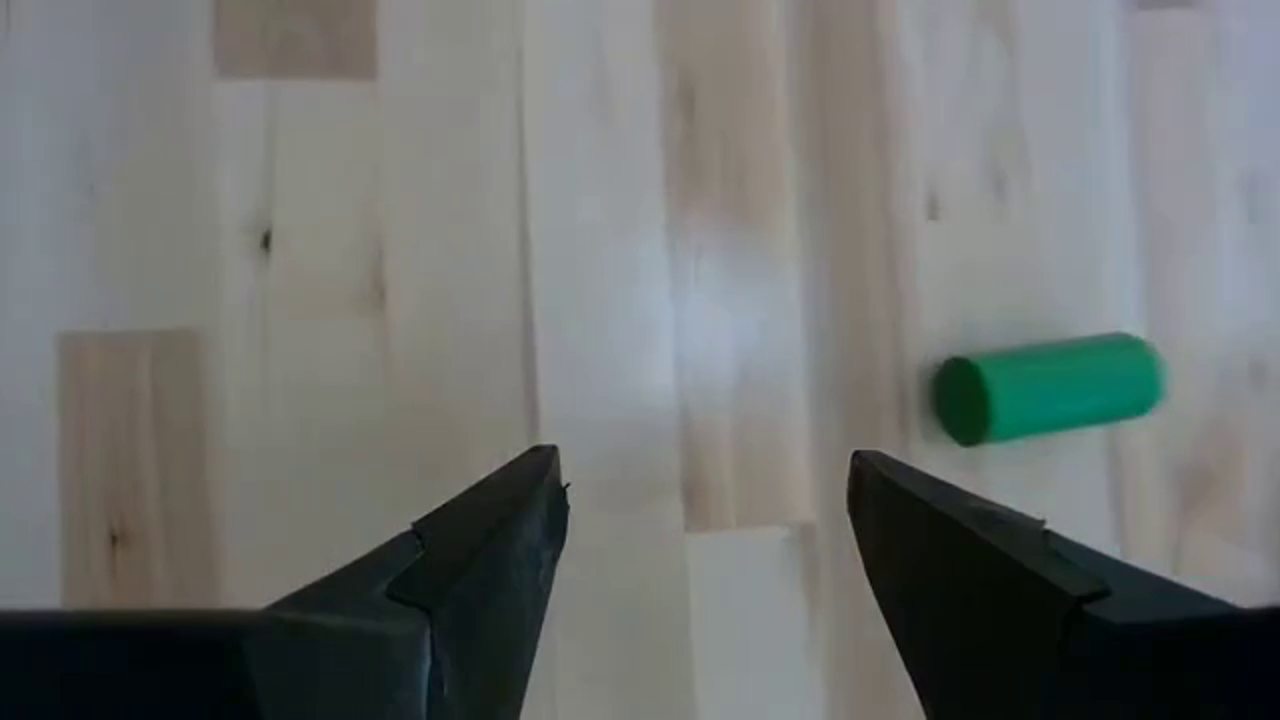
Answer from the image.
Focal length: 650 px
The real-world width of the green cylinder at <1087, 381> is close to 27 mm.
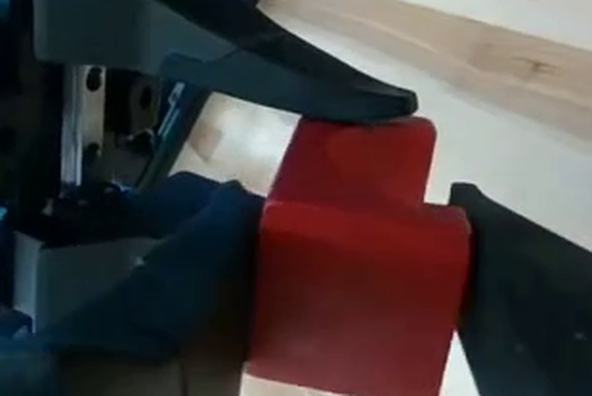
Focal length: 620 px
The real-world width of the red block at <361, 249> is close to 29 mm.
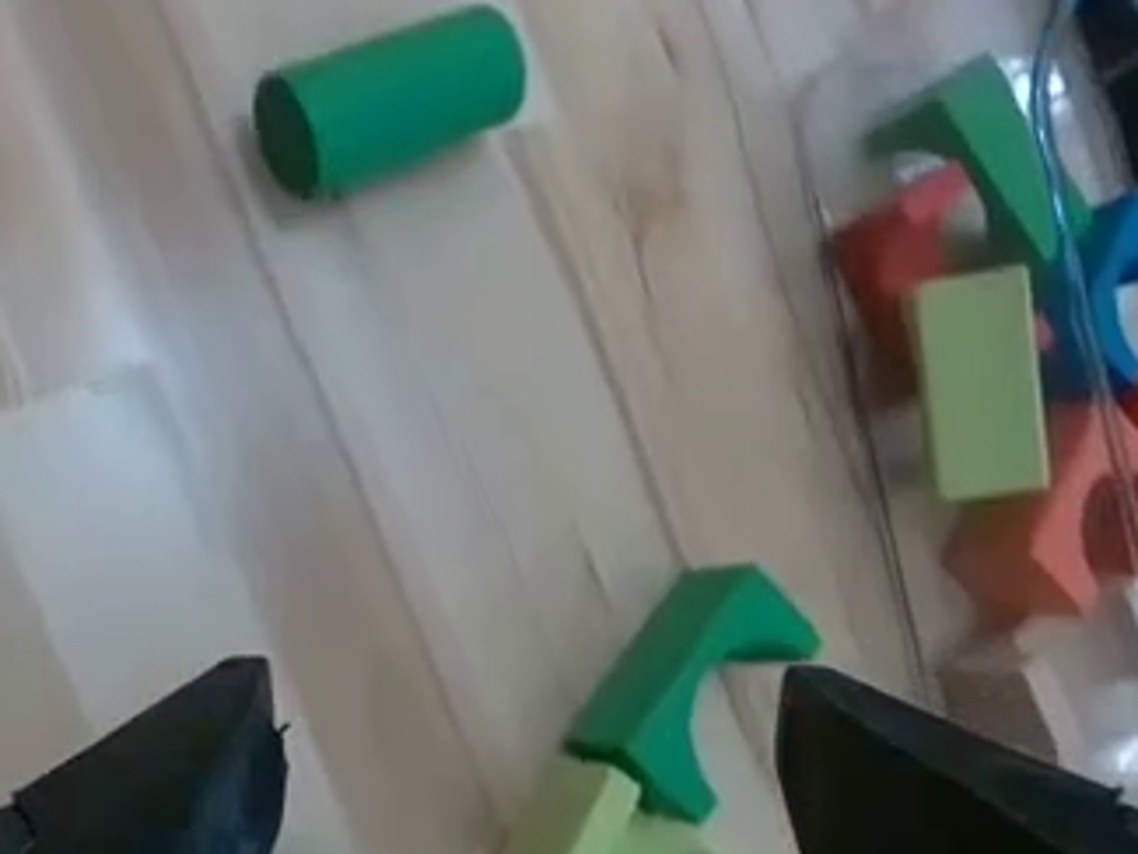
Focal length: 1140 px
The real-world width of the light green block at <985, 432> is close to 31 mm.
